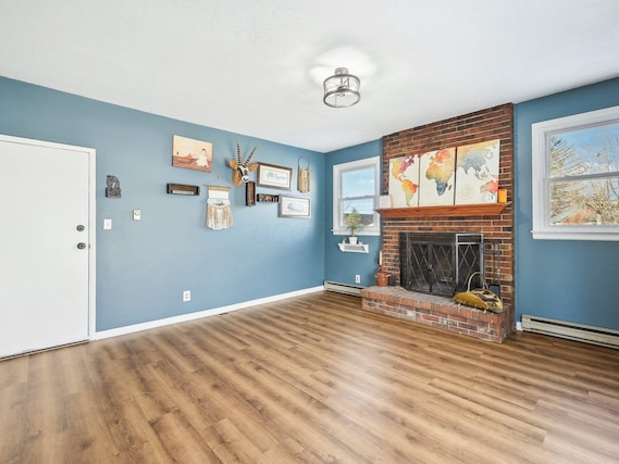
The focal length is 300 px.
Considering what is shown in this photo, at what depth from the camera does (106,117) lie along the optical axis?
10.9 ft

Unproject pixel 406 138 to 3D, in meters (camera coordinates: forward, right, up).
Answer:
(4.26, 1.41, 1.35)

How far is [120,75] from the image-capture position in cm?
276

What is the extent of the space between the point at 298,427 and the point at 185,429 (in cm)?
64

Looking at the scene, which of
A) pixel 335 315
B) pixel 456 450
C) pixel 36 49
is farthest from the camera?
pixel 335 315

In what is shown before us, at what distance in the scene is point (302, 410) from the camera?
1.89m

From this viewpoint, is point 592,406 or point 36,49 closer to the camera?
point 592,406

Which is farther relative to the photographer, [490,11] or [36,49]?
[36,49]

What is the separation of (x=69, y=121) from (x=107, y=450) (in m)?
3.05

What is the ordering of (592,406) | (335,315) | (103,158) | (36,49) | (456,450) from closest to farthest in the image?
(456,450) < (592,406) < (36,49) < (103,158) < (335,315)

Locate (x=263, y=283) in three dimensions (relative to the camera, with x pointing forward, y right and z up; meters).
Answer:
(4.65, -0.70, -0.79)

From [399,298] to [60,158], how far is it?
398 cm

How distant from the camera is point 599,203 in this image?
9.20 feet

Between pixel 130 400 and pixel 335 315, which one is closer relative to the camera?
pixel 130 400

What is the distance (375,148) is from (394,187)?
2.62 ft

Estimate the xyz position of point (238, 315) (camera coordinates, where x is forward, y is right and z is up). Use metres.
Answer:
(4.03, -0.94, -1.12)

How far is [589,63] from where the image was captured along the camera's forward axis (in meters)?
2.43

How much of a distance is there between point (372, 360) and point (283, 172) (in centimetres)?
323

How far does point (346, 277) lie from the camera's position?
517cm

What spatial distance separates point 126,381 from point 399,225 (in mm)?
3645

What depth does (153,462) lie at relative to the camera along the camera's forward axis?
1490 millimetres

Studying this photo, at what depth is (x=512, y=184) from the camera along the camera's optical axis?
10.8 feet

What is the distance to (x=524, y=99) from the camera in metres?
3.16
